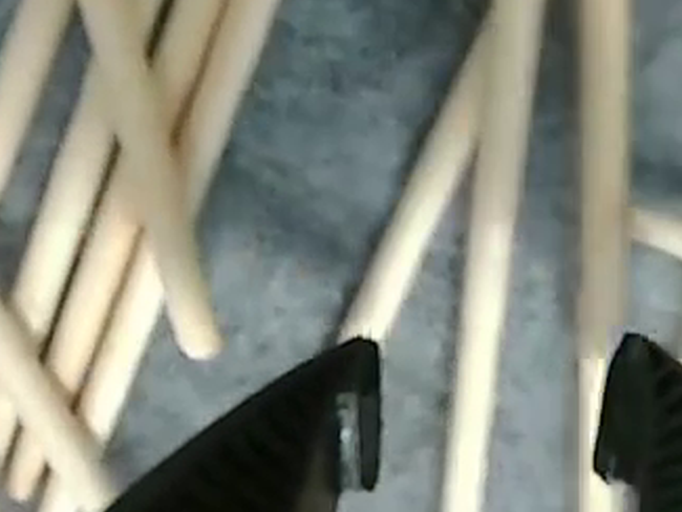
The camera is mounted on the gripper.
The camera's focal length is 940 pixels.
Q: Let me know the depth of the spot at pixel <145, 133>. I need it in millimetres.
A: 125 millimetres
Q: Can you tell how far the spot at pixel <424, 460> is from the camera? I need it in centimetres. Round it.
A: 15 centimetres
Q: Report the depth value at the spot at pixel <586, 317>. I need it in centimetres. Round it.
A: 14 centimetres
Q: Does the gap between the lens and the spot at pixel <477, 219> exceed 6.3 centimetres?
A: Yes
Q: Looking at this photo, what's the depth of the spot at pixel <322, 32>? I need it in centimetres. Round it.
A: 12 centimetres
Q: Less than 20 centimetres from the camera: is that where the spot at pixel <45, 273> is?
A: Yes
